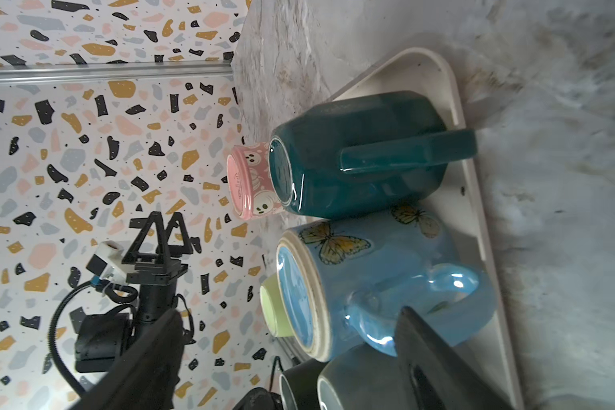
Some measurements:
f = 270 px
> A crop window is centered on the pink mug at pixel (253,194). To re-center it on the blue mug at pixel (363,266), which way should it slide, right or left?
right
> To move the view from the blue mug at pixel (363,266) over to the pink mug at pixel (253,194), should the camera pan right or left?
left
> If you stood beside the camera facing the same way as the lens, which side is the teal handle at pixel (432,149) on, right or left?
right
> A stop to keep the teal handle at pixel (432,149) from being shoved away by the gripper should go on which side of the teal handle at pixel (432,149), left or right, in the camera's view?
right
> Considering only the pink mug at pixel (253,194) and the blue mug at pixel (363,266), is the pink mug at pixel (253,194) in the background or the foreground?
the background
